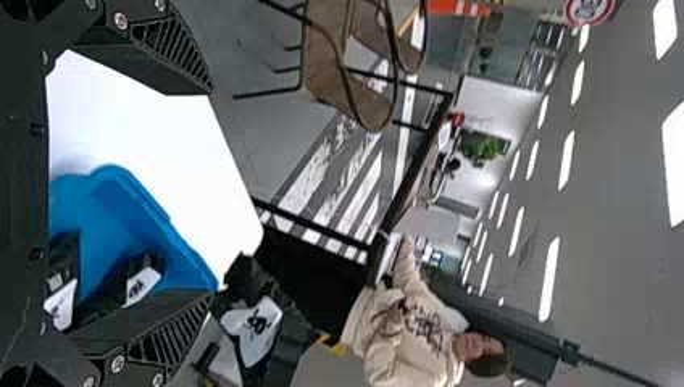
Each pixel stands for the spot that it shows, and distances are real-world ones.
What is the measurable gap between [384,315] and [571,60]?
369.99 inches

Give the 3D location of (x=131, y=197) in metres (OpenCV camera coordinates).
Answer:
(-0.234, 0.006, 0.384)

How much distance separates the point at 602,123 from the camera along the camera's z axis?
4.994 m

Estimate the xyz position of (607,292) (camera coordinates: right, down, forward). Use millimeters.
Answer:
(2551, 970, 3327)

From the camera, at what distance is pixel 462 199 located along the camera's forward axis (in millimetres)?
10368

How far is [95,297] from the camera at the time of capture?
0.448 m

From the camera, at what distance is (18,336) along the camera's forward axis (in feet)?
0.274

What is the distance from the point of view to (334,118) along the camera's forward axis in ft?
9.839

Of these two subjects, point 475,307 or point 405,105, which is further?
point 405,105

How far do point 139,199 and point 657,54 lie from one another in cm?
549.5

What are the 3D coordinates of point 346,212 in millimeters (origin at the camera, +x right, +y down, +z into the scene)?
(43, 240, 4224)

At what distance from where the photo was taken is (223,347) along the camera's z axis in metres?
2.376

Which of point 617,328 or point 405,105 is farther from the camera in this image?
point 405,105

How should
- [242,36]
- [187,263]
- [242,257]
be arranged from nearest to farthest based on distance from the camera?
[242,257]
[187,263]
[242,36]

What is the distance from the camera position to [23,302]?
0.271ft

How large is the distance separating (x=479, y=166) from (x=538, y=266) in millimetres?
4983

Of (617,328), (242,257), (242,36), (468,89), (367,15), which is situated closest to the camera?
(242,257)

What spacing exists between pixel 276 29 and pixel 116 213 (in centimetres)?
167.5

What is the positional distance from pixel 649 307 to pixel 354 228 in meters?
3.154

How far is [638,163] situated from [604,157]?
0.976 meters

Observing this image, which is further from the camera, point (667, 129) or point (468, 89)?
point (468, 89)

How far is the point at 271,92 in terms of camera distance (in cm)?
158.7

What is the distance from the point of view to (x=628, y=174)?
12.284 feet
